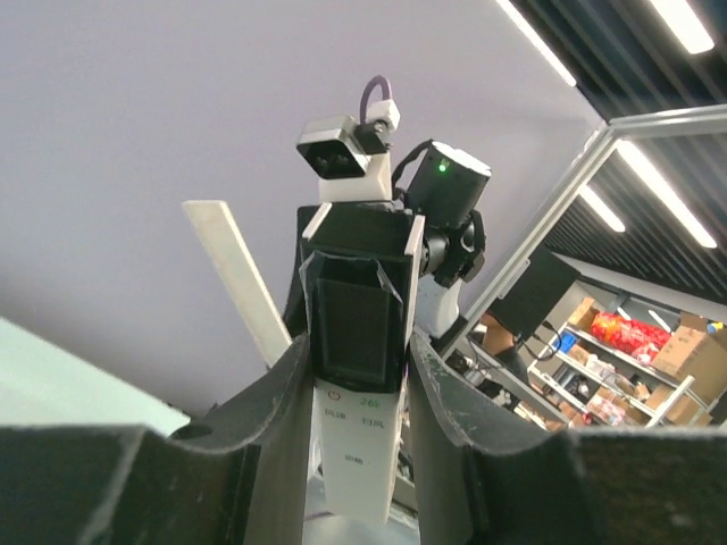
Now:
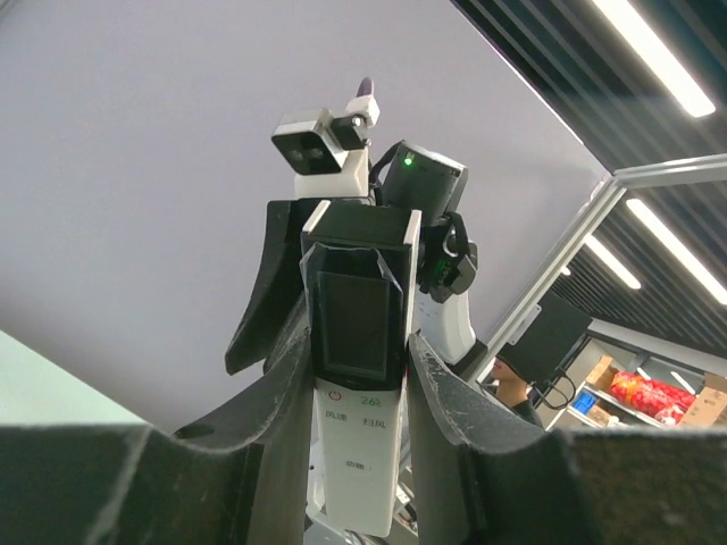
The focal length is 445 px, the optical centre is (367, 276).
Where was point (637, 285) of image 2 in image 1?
[623, 229]
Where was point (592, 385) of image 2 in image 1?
[573, 325]
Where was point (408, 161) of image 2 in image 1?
moved
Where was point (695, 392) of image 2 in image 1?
[671, 330]
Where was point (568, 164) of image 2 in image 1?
[563, 113]
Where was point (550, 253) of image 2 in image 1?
[542, 207]
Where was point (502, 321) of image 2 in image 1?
[492, 277]
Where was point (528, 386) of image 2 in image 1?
[515, 338]
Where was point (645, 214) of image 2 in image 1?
[638, 161]
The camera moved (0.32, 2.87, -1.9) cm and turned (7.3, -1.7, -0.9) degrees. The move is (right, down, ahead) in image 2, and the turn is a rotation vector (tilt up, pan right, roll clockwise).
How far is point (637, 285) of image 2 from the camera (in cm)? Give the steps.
Match in image 1: (623, 229)
Lens distortion: small
Corrected for the turn = (623, 229) rotated by (-7.3, 1.7, 0.9) degrees = (640, 290)
Disparity in y = 290 − 285 = 5 px, too small to triangulate
Depth by eye ≈ 407.5 cm
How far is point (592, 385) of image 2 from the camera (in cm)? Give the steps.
Match in image 1: (573, 325)
Lens distortion: small
Corrected for the turn = (573, 325) rotated by (-7.3, 1.7, 0.9) degrees = (593, 388)
Disparity in y = 388 − 385 = 3 px, too small to triangulate
Depth by eye ≈ 432.2 cm
